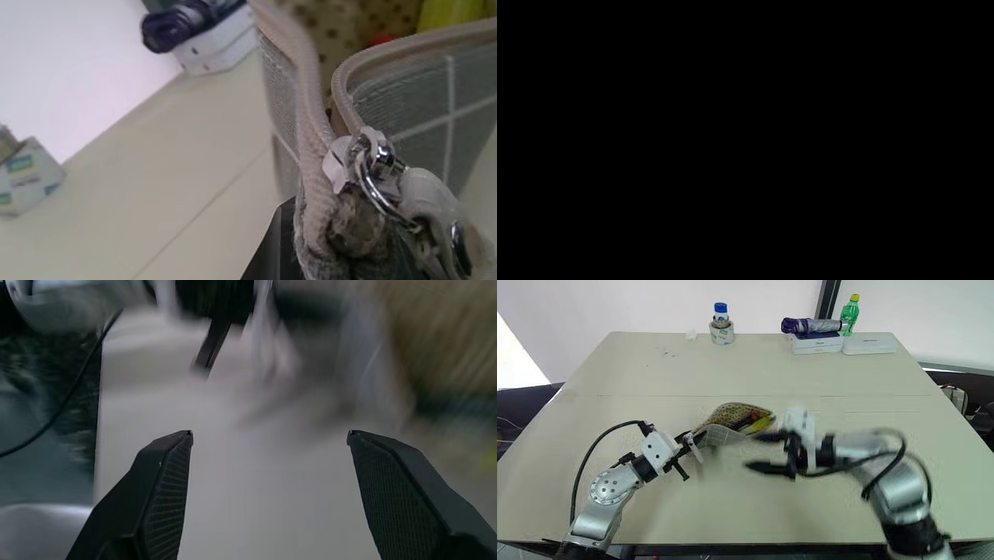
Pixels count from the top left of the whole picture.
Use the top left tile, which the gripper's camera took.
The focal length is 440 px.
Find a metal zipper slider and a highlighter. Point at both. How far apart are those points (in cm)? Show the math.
Metal zipper slider: pixel (354, 174), depth: about 6.0 cm
Highlighter: pixel (450, 8), depth: about 17.1 cm
Difference in the image plane: about 8.6 cm
Depth difference = 17.1 - 6.0 = 11.1 cm
Straight-line distance = sqrt(difference in the image plane^2 + depth difference^2) = sqrt(8.6^2 + 11.1^2) = 14.0 cm
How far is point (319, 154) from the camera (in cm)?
6.8
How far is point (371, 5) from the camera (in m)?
0.173
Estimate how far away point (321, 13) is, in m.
0.165
